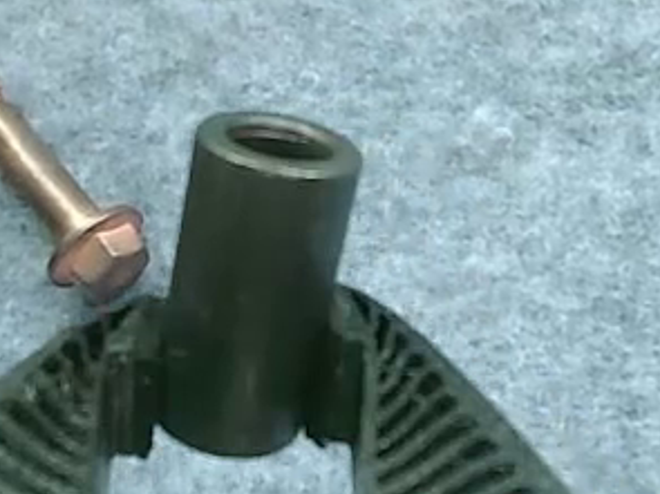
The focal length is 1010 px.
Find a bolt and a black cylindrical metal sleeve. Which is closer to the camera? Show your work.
Bolt: at (99, 253), depth ≈ 18.6 cm
Black cylindrical metal sleeve: at (274, 179), depth ≈ 10.5 cm
Comparison: 10.5 < 18.6
Answer: black cylindrical metal sleeve
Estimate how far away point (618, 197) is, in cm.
19.6
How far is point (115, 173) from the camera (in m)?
0.206
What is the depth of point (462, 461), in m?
0.095
